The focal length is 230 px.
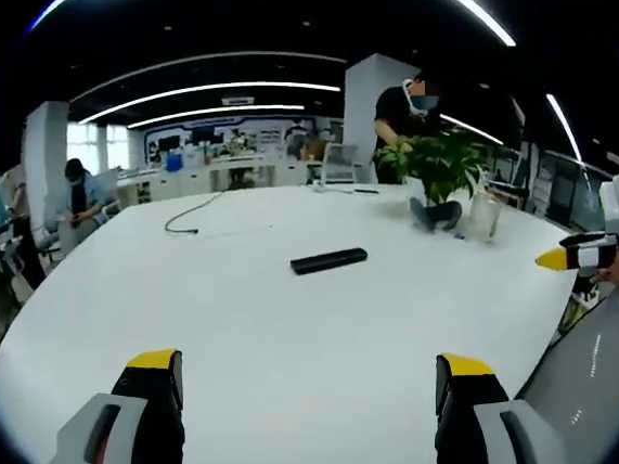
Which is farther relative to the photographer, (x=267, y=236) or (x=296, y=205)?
(x=296, y=205)

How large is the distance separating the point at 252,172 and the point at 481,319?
10.223 feet

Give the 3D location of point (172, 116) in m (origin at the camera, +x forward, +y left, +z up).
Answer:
(3.780, 2.888, 2.464)

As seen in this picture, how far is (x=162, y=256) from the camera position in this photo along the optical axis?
43.4 centimetres

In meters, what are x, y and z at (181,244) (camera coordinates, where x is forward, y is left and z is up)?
(0.490, 0.307, -0.028)

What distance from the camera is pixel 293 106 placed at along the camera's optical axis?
14.300ft

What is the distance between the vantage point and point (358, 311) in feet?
0.987

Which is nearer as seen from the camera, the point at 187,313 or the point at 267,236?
the point at 187,313

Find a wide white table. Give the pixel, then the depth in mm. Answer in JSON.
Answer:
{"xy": [279, 331], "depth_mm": 265}

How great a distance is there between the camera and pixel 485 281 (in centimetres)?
34.7

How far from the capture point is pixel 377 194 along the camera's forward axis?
0.996 meters

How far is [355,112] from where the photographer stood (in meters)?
3.017

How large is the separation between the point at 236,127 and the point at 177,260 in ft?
14.909

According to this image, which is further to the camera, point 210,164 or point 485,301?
point 210,164

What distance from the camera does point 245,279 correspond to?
1.220 ft

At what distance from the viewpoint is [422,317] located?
0.281 meters

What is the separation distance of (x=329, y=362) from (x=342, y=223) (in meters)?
0.444

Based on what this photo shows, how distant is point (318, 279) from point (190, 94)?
4926 millimetres
